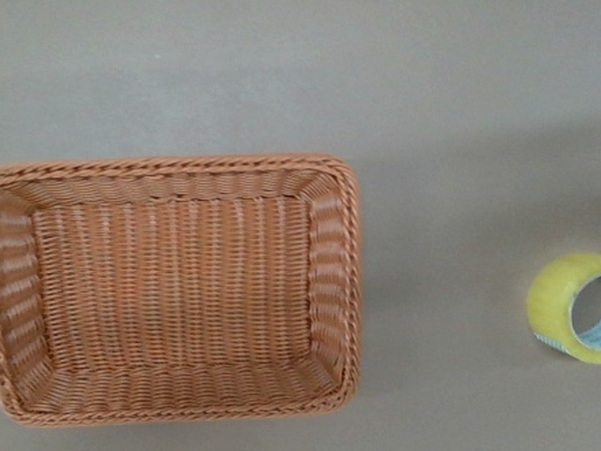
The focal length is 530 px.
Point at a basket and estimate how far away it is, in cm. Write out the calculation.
Pixel: (157, 289)
Endpoints: (163, 158), (174, 420)
Span in pixels = √((174 - 163)² + (420 - 158)²) = 262 px
True span ≈ 24.3 cm
Depth = focal length × true span / span in pixels = 530 × 24.3 / 262 = 49.2 cm
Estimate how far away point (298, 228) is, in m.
0.53
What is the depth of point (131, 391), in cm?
52.8
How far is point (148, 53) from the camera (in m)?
0.50
